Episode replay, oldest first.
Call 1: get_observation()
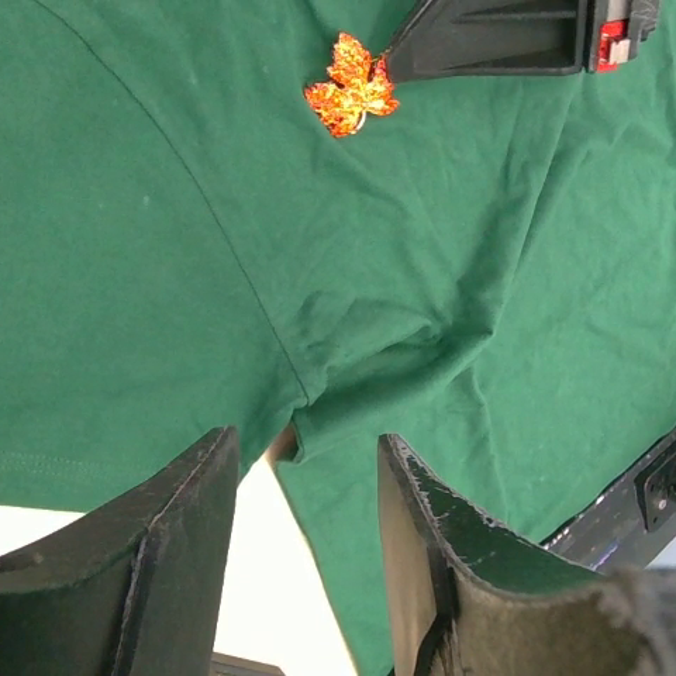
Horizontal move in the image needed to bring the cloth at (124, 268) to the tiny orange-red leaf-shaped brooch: right.
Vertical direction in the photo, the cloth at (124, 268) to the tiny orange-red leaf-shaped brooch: up.
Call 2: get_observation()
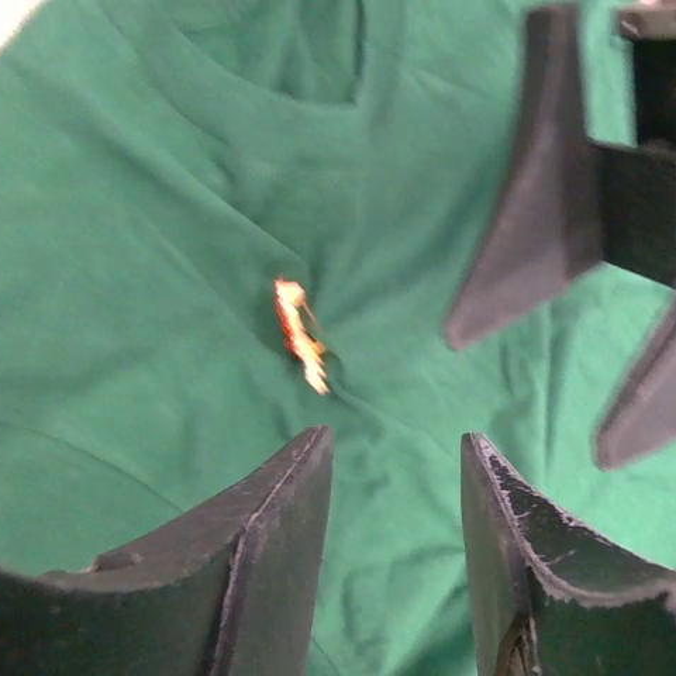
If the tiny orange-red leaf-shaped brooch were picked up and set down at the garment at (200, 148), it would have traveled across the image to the left.
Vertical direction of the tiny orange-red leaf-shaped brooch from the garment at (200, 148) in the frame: down
